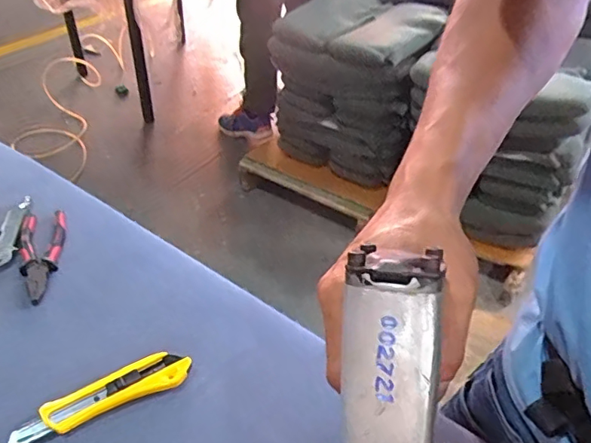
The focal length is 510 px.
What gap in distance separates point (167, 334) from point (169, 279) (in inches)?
2.98

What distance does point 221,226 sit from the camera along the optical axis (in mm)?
1825

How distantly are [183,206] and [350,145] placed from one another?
2.387 feet

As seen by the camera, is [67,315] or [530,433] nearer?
[530,433]

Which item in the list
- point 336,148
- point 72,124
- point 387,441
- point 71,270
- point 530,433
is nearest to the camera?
point 387,441

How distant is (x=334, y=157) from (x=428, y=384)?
1522mm

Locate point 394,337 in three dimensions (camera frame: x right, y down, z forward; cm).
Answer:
(4.1, 4.9, 21.8)

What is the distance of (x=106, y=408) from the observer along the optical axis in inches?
18.27

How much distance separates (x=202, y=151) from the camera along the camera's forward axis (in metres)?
2.221

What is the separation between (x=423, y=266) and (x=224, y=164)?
78.37 inches

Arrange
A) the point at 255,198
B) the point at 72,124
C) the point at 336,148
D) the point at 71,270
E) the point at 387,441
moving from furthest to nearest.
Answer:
the point at 72,124 > the point at 255,198 > the point at 336,148 > the point at 71,270 > the point at 387,441

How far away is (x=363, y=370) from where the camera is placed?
0.229 m

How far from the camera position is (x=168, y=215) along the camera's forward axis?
1.988 meters

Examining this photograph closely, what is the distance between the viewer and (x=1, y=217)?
675 mm

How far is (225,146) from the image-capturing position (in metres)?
2.175

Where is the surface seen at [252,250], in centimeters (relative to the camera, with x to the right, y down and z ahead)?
(-14.8, 10.0, 175.8)

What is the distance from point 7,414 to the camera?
461 mm

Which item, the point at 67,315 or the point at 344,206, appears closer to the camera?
the point at 67,315

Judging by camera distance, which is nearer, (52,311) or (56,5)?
(52,311)

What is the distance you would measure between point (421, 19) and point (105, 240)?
138.8 centimetres

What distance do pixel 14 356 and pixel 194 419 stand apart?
0.199m

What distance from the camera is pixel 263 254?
174.5 cm

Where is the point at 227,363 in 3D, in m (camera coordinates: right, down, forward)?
(-0.072, 0.149, 0.534)
